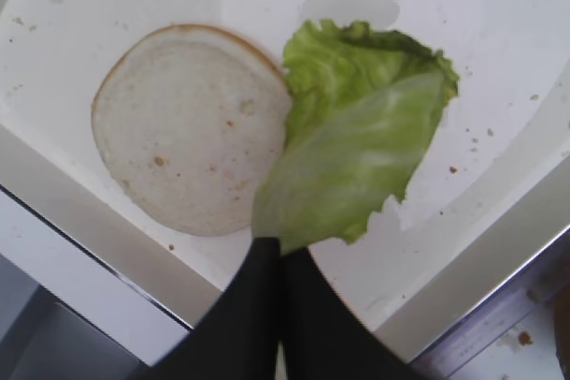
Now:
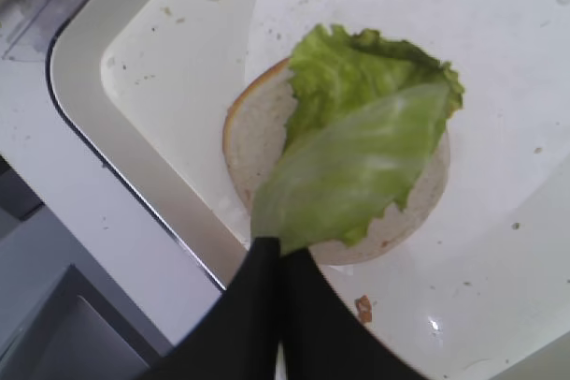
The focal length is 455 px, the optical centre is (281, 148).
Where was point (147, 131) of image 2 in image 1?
[30, 139]
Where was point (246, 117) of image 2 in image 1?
[107, 110]
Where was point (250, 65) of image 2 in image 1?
[108, 59]
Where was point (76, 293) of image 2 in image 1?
[53, 302]
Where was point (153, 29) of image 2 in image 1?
[11, 40]
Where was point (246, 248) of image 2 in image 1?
[148, 233]
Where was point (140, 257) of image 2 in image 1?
[58, 259]
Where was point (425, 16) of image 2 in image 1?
out of view
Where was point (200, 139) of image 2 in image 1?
[80, 138]
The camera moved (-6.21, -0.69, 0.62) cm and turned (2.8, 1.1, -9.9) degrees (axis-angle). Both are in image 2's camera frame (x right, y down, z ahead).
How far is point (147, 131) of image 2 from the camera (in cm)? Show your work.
Same point in image 1: (30, 139)
Lens distortion: small
With the camera's turn undone = (30, 139) rotated by (-2.8, -1.1, 9.9) degrees = (23, 117)
Disparity in x = 23 - 147 = -124 px
Pixels from centre = 23 - 281 = -258 px
Depth = (focal length * move right - pixels from centre * move ahead) / disparity = (455 * (-6.21) - (-258) * 0.62) / (-124) = (-2825.55 - (-159.96)) / (-124) = -2665.59 / (-124) = 21.5 cm
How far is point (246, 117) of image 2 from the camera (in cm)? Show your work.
Same point in image 1: (107, 110)
Lens distortion: small
With the camera's turn undone = (107, 110) rotated by (-2.8, -1.1, 9.9) degrees = (105, 102)
Disparity in x = 105 - 246 = -141 px
Pixels from centre = 105 - 281 = -176 px
Depth = (focal length * move right - pixels from centre * move ahead) / disparity = (455 * (-6.21) - (-176) * 0.62) / (-141) = (-2825.55 - (-109.12)) / (-141) = -2716.43 / (-141) = 19.3 cm
